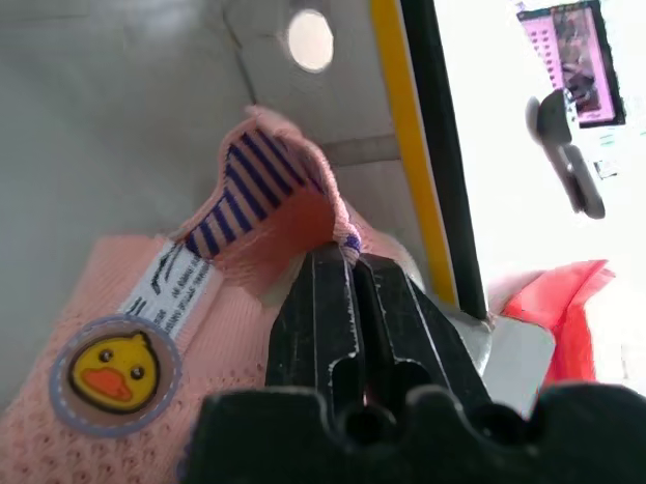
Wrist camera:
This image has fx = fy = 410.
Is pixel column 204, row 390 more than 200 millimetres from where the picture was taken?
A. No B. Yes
A
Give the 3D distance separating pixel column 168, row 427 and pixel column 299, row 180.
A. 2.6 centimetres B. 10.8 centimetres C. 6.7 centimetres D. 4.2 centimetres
C
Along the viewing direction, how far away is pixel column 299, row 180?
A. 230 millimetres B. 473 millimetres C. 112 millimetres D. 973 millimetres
C
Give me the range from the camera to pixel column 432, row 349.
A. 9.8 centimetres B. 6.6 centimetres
B
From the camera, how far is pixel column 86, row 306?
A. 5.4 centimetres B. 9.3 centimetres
B
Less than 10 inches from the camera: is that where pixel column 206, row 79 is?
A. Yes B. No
A
